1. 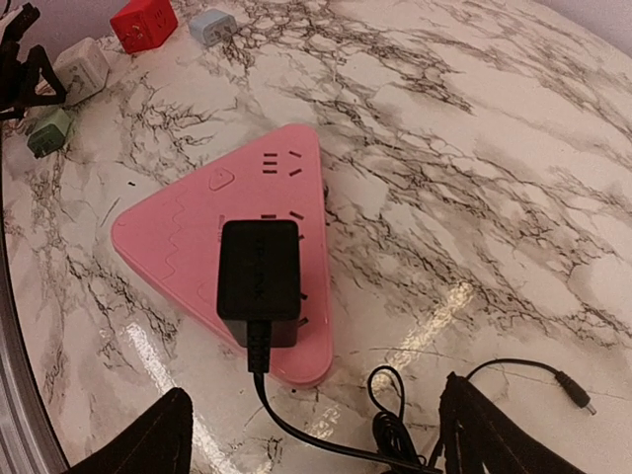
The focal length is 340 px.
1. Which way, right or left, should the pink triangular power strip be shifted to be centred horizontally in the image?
right
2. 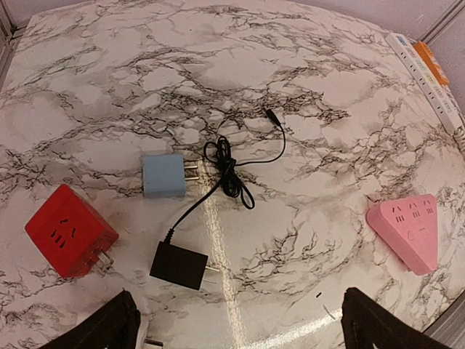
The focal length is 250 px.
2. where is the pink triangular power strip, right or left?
right
